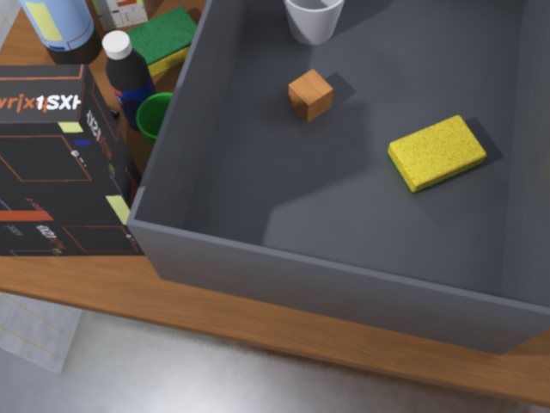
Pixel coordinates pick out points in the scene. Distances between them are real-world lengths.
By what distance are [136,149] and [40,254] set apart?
0.18 meters

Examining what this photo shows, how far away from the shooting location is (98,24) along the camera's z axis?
0.87 metres

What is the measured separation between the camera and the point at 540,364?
65.6 cm

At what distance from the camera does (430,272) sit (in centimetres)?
70.0

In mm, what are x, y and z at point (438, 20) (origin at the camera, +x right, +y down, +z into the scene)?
(238, -271, 859)

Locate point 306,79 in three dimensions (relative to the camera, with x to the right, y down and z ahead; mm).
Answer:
(41, -166, 770)

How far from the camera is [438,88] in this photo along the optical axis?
81.0 cm

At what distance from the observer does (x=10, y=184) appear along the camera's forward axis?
1.780 feet

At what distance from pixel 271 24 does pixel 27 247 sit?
459 millimetres

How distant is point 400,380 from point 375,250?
946mm

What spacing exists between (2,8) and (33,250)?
56.0 cm

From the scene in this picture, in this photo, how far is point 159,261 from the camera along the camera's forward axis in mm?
637

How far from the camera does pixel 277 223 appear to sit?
0.73m

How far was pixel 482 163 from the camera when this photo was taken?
0.76 meters

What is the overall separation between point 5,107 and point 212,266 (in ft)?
0.83

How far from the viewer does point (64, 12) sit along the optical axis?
2.455ft

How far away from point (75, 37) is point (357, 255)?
0.47 metres

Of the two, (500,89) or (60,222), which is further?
(500,89)

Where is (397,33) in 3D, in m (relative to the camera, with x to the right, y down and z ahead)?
(0.177, -0.248, 0.850)
